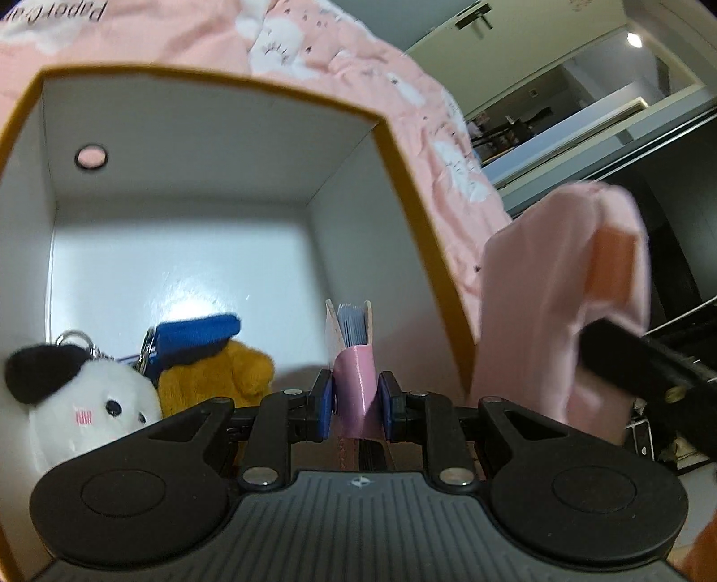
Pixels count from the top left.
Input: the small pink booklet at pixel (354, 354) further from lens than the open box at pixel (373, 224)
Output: No
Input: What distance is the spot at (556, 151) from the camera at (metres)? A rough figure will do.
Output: 2.43 metres
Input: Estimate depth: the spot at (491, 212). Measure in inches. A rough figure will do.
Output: 28 inches
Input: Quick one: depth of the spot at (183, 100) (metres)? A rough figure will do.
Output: 0.13 metres
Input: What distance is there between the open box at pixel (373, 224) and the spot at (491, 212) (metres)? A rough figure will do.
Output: 0.59 metres
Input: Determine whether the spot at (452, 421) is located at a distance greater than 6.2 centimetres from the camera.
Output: Yes
